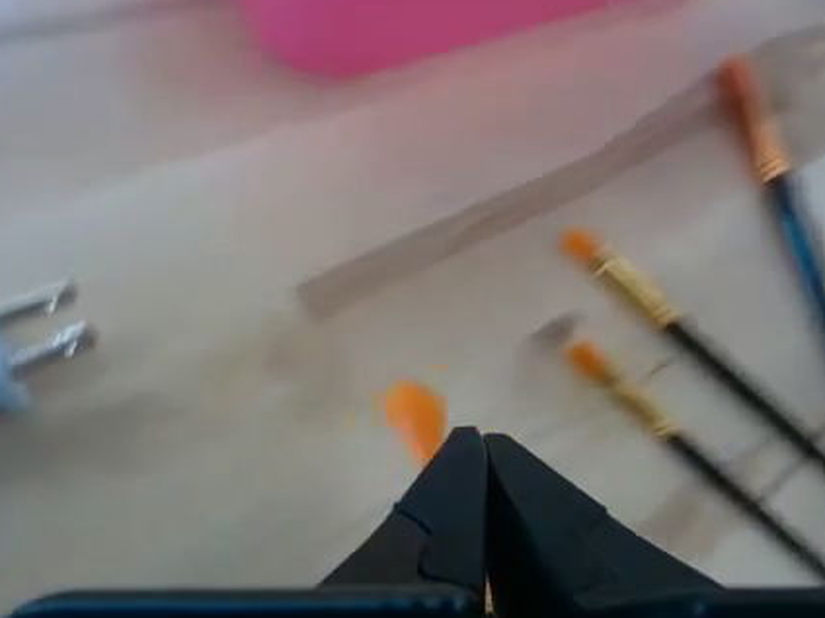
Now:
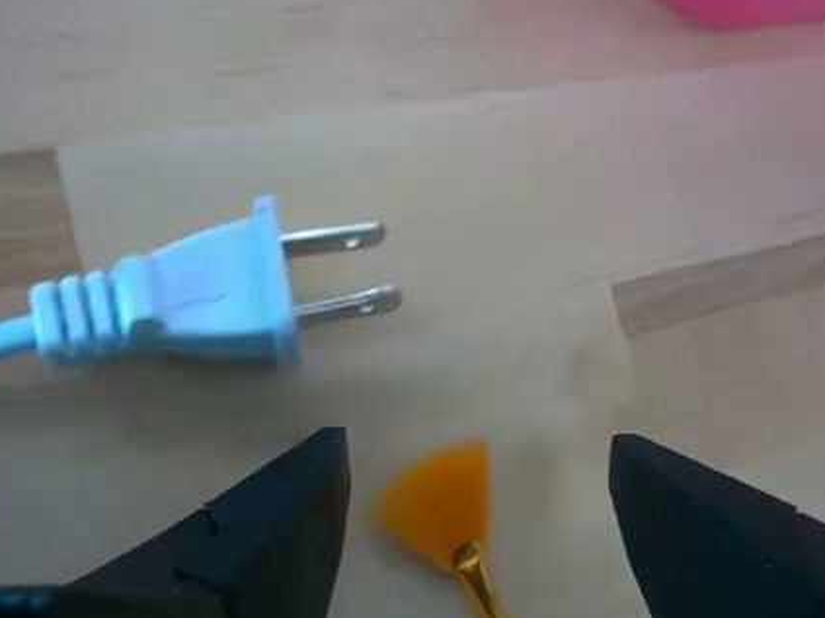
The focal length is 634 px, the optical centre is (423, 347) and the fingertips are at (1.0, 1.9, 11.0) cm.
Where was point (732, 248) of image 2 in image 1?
[390, 239]
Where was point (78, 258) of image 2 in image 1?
out of view
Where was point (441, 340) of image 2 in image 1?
[158, 362]
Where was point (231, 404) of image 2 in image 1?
out of view
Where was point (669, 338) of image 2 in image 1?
[354, 314]
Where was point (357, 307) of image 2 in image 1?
[62, 350]
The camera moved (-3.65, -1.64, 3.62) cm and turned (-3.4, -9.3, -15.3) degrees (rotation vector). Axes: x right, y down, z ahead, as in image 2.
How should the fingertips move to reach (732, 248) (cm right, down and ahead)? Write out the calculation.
Match in image 1: (390, 239)
Lens distortion: small
Corrected for the turn = (390, 239) rotated by (3.4, 9.3, 15.3) degrees = (528, 208)
Shift in x = 528 - 732 = -204 px
Pixels from centre = 528 - 423 = 105 px
Depth = (focal length × move right - pixels from centre × move ahead) / shift = (634 × (-3.65) - 105 × 3.62) / (-204) = (-2314.1 - 380.1) / (-204) = -2694.2 / (-204) = 13.2 cm
Right of the camera = (x - centre x) × depth / focal length = (732 - 423) × 13.2 / 634 = 6.4 cm
Down from the camera = (y - centre y) × depth / focal length = (248 - 347) × 13.2 / 634 = -2.1 cm
Offset = (right, down, depth) - fingertips = (6.4, -2.1, 13.2) - (1.0, 1.9, 11.0) = (5.4, -4.0, 2.2) cm
Would the fingertips close on that exact spot? no
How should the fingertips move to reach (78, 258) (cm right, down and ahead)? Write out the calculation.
Match in image 1: out of view, so can't triangulate
Depth ≈ 9.6 cm
Right of the camera = (x - centre x) × depth / focal length = (78 - 423) × 9.6 / 634 = -5.2 cm
Down from the camera = (y - centre y) × depth / focal length = (258 - 347) × 9.6 / 634 = -1.3 cm
Offset = (right, down, depth) - fingertips = (-5.2, -1.3, 9.6) - (1.0, 1.9, 11.0) = (-6.2, -3.2, -1.4) cm
Would the fingertips close on that exact spot? no
